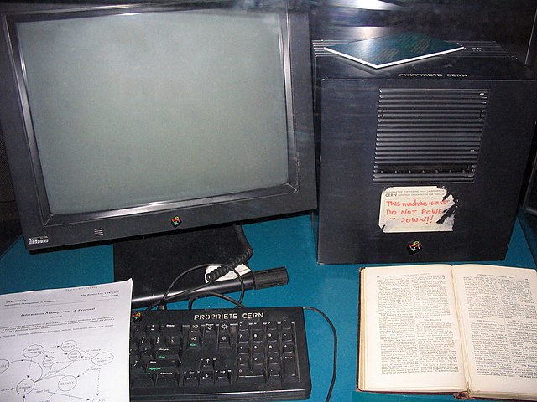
Prompt: How long is the handwritten warning note at pixel x=416, y=209, as best you can tell in cm? Tell me briefly.
Response: Around 11 cm long.

Prompt: Is the monitor screen at pixel x=154, y=105's width bigger than 15 cm?
Response: Yes.

Prompt: Give me the direct distance from the book page at pixel x=409, y=330 to the monitor screen at pixel x=154, y=105. Give it in cm. Tell me briefly.
Response: 46 cm

